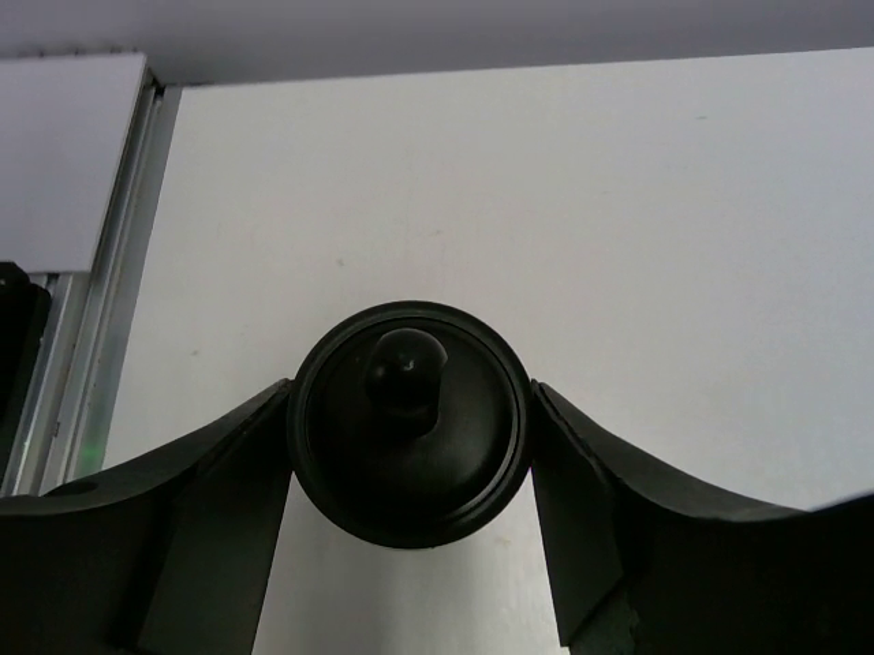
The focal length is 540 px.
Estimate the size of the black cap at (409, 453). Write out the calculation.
Real size ≈ 6.0 cm
Edge pixels: (409, 302), (409, 547)
Size in the image = 547 - 302 = 245 px
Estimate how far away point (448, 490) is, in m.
0.125
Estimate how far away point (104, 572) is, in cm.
6.0
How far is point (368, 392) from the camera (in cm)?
10.7
